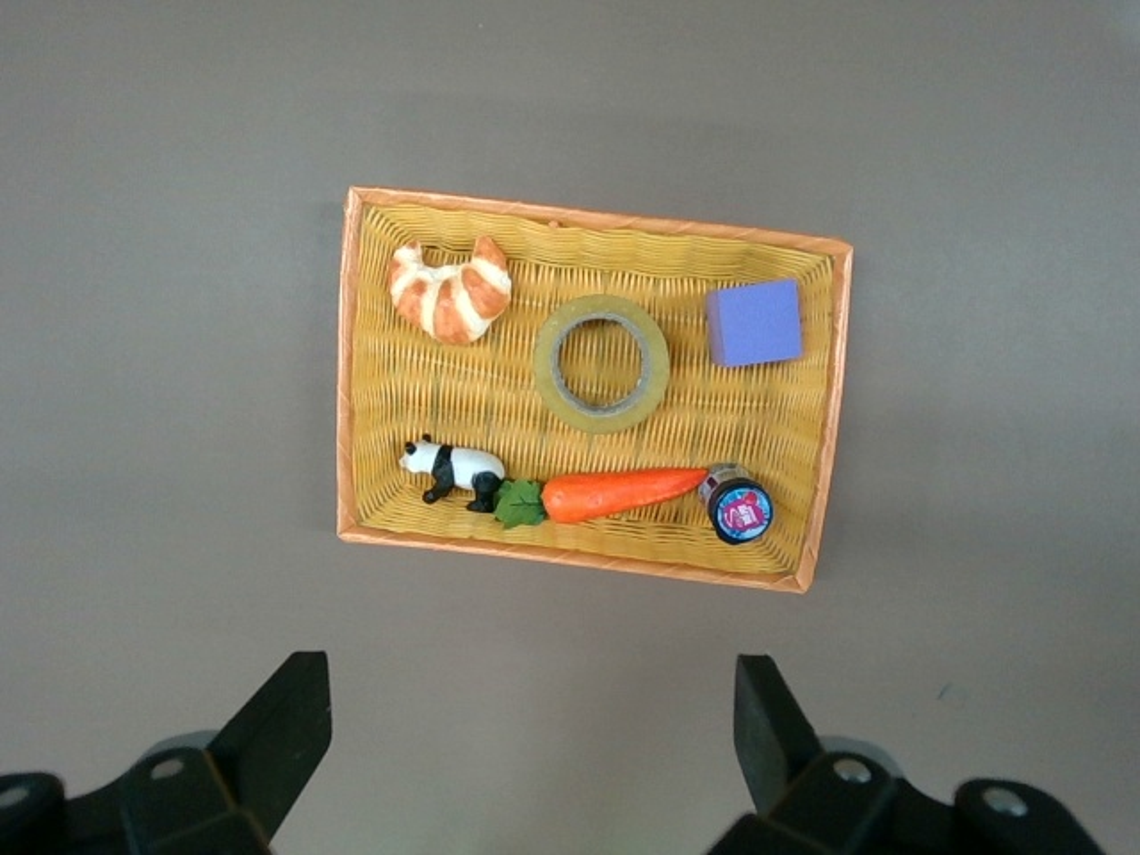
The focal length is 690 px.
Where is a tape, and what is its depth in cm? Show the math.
Pixel: (624, 414)
Edge pixels: (601, 296), (601, 433)
Apparent size = 433 - 296 = 137 px
Physical size: about 11.0 cm
Depth = focal length * physical size / apparent size = 690 * 11.0 / 137 = 55.4 cm
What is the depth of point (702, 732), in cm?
64.9
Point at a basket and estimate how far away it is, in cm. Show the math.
Pixel: (761, 417)
Edge pixels: (339, 362), (837, 416)
Apparent size = sqrt((837 - 339)^2 + (416 - 362)^2) = 501 px
Physical size: about 39.8 cm
Depth = focal length * physical size / apparent size = 690 * 39.8 / 501 = 54.8 cm
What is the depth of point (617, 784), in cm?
65.7
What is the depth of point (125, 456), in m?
0.625
